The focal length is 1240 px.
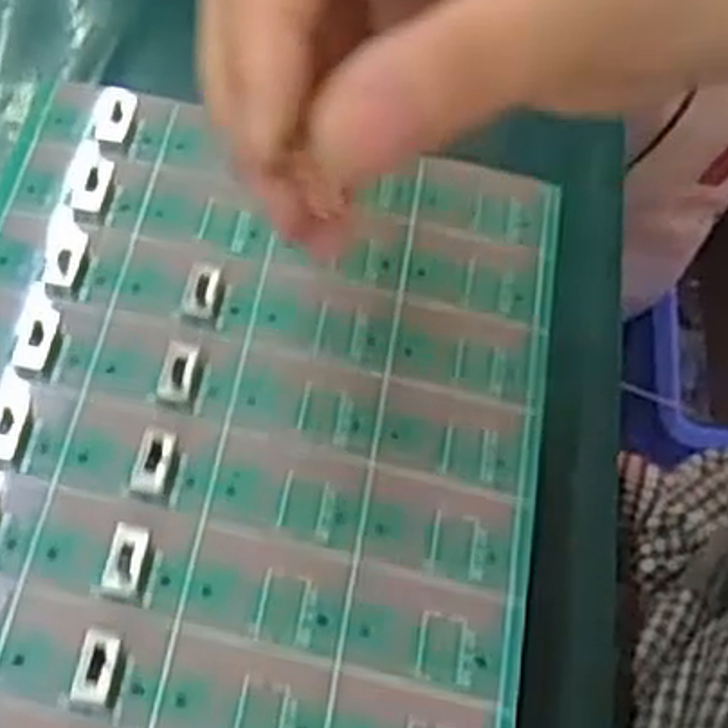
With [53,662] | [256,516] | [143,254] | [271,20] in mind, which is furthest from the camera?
[143,254]

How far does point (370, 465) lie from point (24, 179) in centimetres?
10.3

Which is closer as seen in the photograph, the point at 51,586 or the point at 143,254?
the point at 51,586

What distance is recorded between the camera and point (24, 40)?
15.26 inches

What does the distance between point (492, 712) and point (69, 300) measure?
11.8cm

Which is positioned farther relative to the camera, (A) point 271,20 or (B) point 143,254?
(B) point 143,254

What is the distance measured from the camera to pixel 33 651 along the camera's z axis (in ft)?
0.72

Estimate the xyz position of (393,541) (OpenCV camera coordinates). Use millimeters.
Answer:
(5, 34, 246)

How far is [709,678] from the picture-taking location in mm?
406

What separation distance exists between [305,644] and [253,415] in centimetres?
4.8

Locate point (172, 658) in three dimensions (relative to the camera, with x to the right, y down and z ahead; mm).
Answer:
(-35, 54, 225)

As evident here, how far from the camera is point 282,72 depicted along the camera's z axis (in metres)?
0.18

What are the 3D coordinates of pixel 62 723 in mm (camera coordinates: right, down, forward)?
(-53, 63, 215)

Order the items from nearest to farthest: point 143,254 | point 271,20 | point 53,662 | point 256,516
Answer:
point 271,20 → point 53,662 → point 256,516 → point 143,254

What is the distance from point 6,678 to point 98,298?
83 millimetres

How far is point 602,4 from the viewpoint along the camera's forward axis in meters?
0.20

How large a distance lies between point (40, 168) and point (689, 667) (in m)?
0.27

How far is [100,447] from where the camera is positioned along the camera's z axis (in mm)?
246

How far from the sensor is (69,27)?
1.302 ft

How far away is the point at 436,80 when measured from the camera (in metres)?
0.19

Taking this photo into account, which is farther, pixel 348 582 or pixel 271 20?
pixel 348 582

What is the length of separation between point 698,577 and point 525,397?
20.5 cm

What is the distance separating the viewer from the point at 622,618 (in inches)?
17.62
